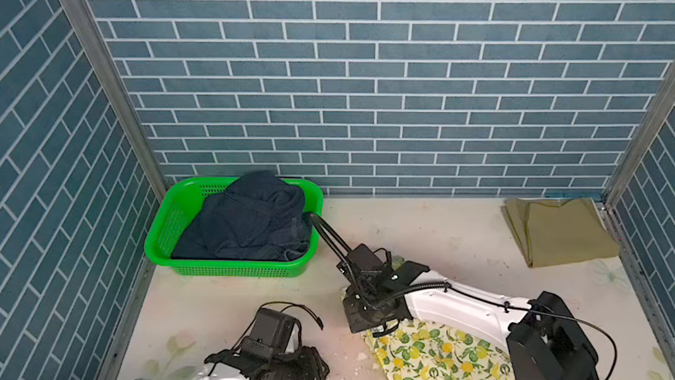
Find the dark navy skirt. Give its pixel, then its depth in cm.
(261, 216), 110.9 cm
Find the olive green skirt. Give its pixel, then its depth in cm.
(567, 230), 115.4 cm
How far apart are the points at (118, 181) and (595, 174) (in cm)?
118.3
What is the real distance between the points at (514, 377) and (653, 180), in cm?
79.4
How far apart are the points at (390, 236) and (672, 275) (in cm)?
64.2
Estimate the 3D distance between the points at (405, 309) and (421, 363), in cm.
28.0
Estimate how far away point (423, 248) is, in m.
1.14
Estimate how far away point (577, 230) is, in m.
1.15
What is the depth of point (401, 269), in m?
0.72
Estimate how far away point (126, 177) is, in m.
1.10
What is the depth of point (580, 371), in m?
0.57
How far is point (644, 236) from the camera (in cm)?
114.1
